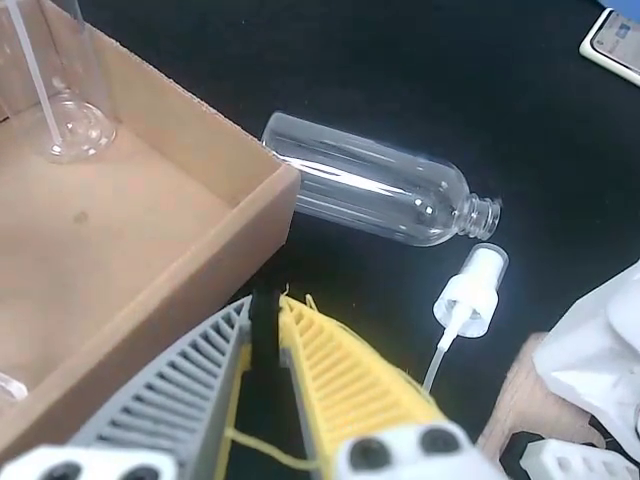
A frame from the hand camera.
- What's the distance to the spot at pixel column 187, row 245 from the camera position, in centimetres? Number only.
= 21.7
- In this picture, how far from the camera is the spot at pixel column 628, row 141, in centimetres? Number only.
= 30.6
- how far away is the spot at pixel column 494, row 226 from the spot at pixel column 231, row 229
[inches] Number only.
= 6.1
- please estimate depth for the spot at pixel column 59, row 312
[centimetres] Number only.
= 19.2
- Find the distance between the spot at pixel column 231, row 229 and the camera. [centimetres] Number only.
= 15.8
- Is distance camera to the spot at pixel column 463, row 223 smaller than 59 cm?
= Yes
